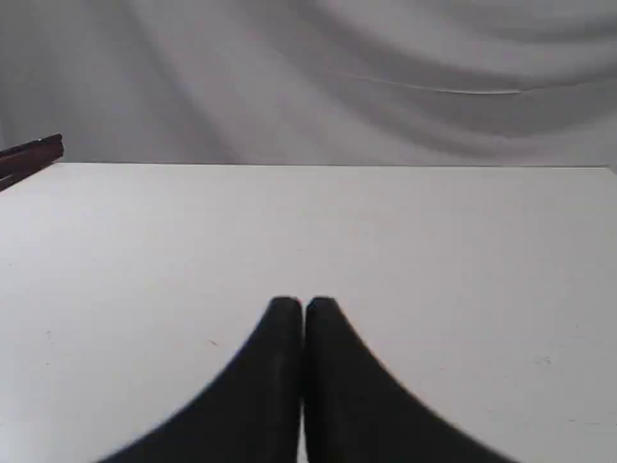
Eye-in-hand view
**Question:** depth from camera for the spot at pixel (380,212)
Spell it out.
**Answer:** Fifty-nine centimetres.

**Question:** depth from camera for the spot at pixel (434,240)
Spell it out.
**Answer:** Fifty-five centimetres.

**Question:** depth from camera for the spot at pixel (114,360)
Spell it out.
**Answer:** Forty-one centimetres.

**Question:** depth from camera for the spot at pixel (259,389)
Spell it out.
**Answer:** Eight centimetres.

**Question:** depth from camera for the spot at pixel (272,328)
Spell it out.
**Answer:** Ten centimetres.

